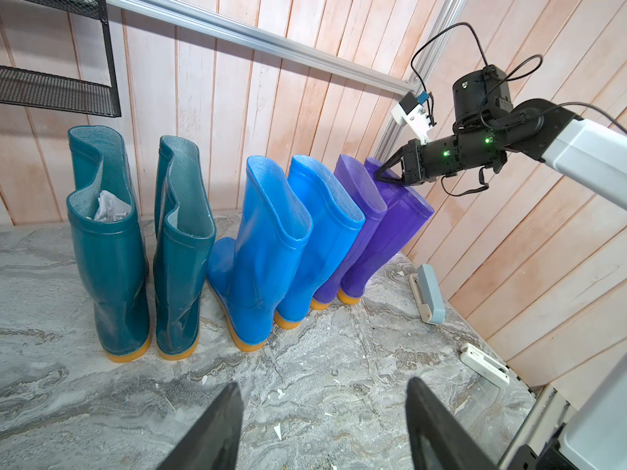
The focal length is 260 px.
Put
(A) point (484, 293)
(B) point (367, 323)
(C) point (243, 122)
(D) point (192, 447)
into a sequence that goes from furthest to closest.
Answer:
(A) point (484, 293)
(C) point (243, 122)
(B) point (367, 323)
(D) point (192, 447)

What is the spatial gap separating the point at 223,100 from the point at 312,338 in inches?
19.58

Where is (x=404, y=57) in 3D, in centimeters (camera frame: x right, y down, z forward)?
(25.5, -46.3, 73.3)

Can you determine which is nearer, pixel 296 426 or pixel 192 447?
pixel 192 447

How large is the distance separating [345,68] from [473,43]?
0.344 meters

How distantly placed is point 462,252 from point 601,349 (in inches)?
13.38

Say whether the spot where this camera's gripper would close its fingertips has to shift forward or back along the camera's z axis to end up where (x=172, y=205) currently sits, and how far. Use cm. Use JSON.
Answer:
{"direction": "forward", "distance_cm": 17.0}

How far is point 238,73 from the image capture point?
55.7 centimetres

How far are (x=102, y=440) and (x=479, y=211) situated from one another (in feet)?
2.825

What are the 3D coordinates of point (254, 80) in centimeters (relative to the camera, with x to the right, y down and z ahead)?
(-12.6, -31.2, 58.2)

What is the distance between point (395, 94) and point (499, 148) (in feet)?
1.718

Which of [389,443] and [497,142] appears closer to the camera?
[497,142]

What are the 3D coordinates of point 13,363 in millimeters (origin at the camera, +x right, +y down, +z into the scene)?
(-388, 156, 354)

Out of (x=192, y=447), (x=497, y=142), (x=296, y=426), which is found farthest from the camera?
(x=296, y=426)

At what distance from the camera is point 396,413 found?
45.0 cm

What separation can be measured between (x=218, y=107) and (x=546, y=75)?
0.719 meters

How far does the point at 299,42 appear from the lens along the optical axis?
583mm

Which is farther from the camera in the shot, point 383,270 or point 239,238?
point 383,270

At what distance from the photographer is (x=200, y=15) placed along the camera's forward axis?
444 millimetres

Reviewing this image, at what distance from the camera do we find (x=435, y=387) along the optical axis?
51.0cm

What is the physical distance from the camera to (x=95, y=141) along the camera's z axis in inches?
11.39

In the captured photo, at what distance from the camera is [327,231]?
369 mm

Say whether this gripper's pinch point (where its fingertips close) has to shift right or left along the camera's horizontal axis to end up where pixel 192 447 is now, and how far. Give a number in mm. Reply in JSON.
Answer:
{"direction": "left", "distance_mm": 34}

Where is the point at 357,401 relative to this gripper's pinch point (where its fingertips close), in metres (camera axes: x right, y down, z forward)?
(0.073, 0.215, 0.351)

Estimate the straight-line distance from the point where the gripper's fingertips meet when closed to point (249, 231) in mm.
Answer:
291

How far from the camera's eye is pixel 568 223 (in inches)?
22.31

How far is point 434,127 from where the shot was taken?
774mm
